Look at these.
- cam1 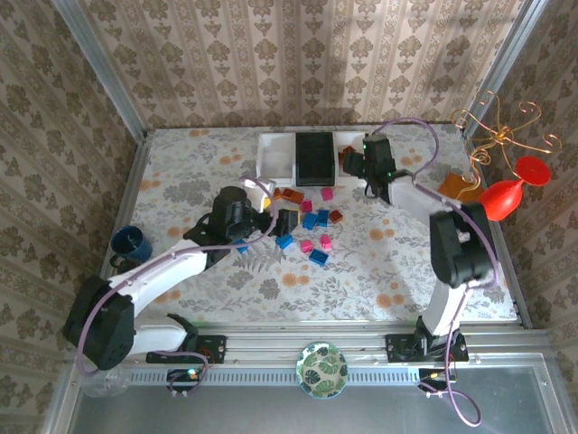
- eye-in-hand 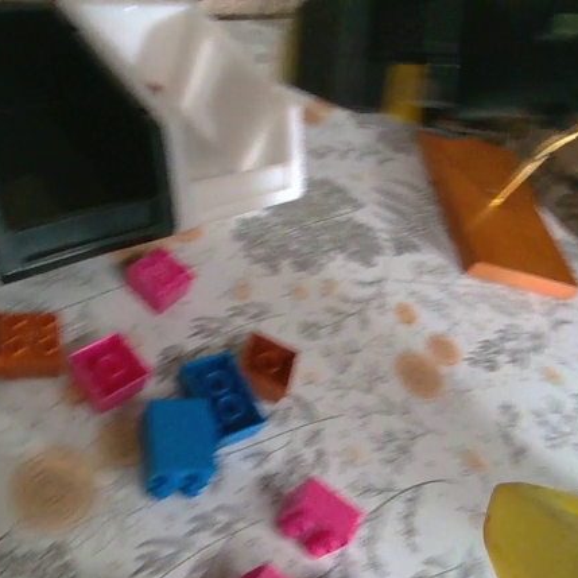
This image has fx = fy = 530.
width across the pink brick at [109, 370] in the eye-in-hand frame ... 3.6 centimetres
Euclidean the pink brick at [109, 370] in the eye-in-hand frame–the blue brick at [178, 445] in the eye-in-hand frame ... 5.8 centimetres
